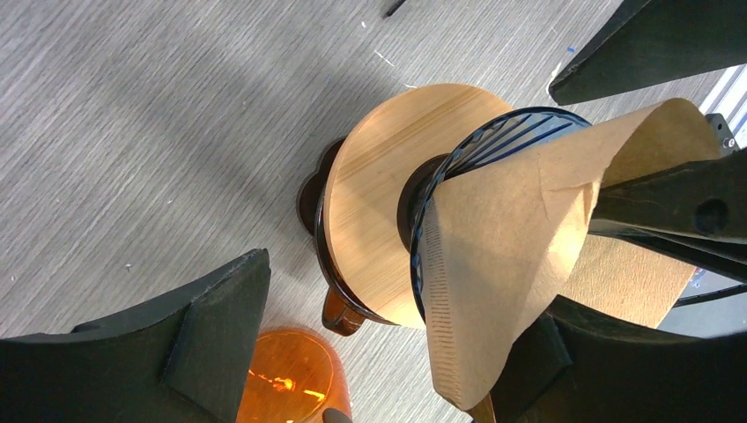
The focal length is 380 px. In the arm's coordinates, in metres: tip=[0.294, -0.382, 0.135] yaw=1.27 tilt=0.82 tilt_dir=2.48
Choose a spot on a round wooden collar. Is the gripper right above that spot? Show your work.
Round wooden collar: pixel (379, 203)
Where the gripper would land: (350, 248)
Offset right in the picture ≈ 0.013 m
Offset up in the picture ≈ 0.020 m
Picture right, in the arm's axes = (cos(yaw), sin(yaw)) = (cos(1.27), sin(1.27)) = (0.296, 0.955)
Picture up, in the arm's axes = (-sin(yaw), cos(yaw)) = (-0.955, 0.296)
Move = offset right · picture right + offset up · picture up = 0.013 · (0.296, 0.955) + 0.020 · (-0.955, 0.296) = (-0.015, 0.018) m
New position = tip + move = (0.294, -0.382) + (-0.015, 0.018) = (0.279, -0.364) m
Distance to move = √((-0.015)² + 0.018²) = 0.023 m
Lined up (within 0.02 m)? 0.023 ≥ 0.02, so no
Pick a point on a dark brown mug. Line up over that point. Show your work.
Dark brown mug: pixel (339, 308)
Where the gripper would land: (350, 248)
Offset right in the picture ≈ 0.003 m
Offset up in the picture ≈ -0.039 m
Picture right, in the arm's axes = (cos(yaw), sin(yaw)) = (cos(1.27), sin(1.27)) = (0.296, 0.955)
Picture up, in the arm's axes = (-sin(yaw), cos(yaw)) = (-0.955, 0.296)
Move = offset right · picture right + offset up · picture up = 0.003 · (0.296, 0.955) + (-0.039) · (-0.955, 0.296) = (0.038, -0.009) m
New position = tip + move = (0.294, -0.382) + (0.038, -0.009) = (0.332, -0.391) m
Distance to move = √(0.038² + (-0.009)²) = 0.039 m
Lined up already (within 0.02 m)? 0.039 ≥ 0.02, so no
